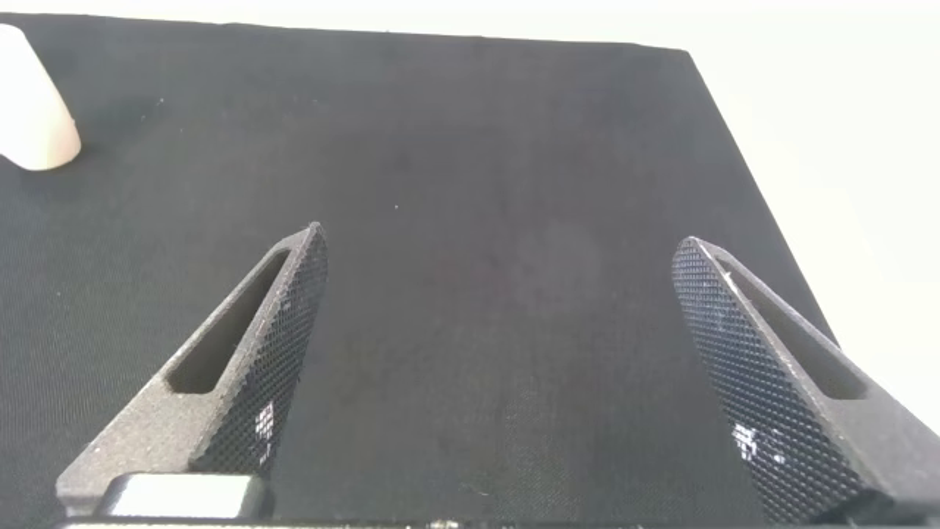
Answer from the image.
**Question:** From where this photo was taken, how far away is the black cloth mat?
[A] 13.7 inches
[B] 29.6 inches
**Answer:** [A] 13.7 inches

